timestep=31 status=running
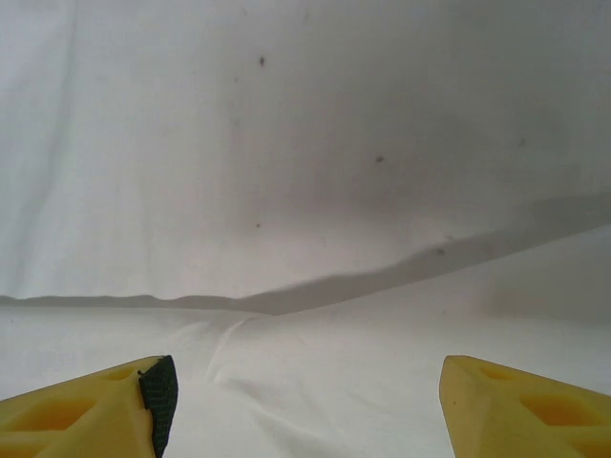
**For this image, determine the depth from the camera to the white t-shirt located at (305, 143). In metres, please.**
0.147

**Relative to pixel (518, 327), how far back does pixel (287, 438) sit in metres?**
0.035

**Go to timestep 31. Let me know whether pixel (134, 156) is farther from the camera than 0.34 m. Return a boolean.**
False

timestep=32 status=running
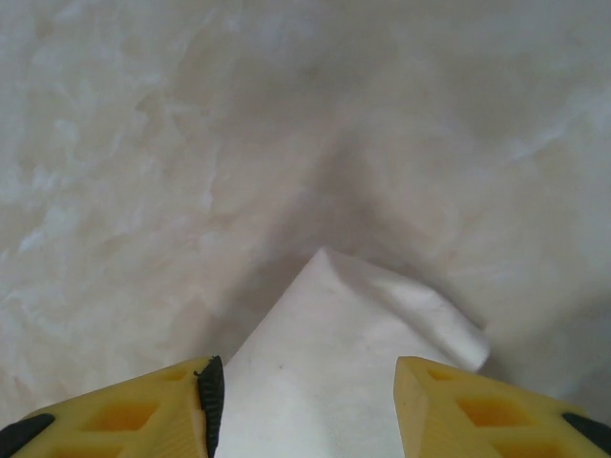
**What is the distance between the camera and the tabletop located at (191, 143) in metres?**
0.172

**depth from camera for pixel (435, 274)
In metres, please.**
0.149

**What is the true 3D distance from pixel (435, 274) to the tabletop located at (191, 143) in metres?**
0.121

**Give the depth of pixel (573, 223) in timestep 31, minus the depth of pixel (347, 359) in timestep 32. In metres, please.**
-0.026

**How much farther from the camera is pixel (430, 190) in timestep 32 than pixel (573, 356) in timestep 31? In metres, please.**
0.025

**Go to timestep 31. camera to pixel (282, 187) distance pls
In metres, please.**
0.152

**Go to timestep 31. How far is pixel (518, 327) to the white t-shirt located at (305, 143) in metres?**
0.101

